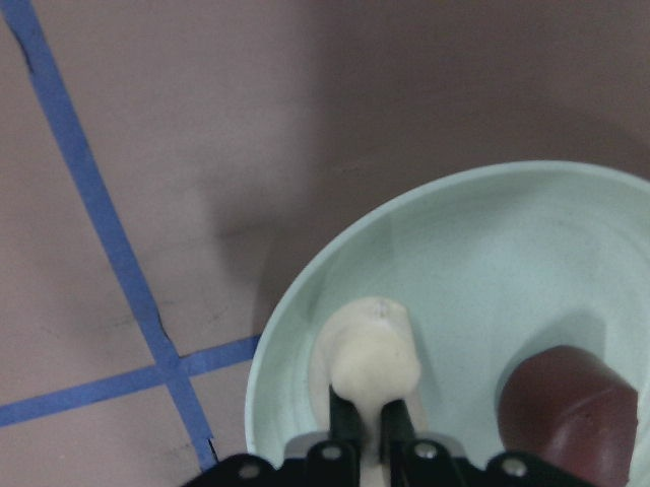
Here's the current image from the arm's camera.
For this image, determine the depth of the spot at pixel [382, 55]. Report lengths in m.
I'd say 0.161 metres.
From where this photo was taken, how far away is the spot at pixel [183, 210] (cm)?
That's 17.4 centimetres.
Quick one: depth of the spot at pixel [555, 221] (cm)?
The camera is 17.8 centimetres from the spot at pixel [555, 221].
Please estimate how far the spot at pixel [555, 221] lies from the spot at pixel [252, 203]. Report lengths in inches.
Straight line: 4.5 inches.
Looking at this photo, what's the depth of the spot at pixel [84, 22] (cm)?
Roughly 15.2 centimetres.
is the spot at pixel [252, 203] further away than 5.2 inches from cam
Yes
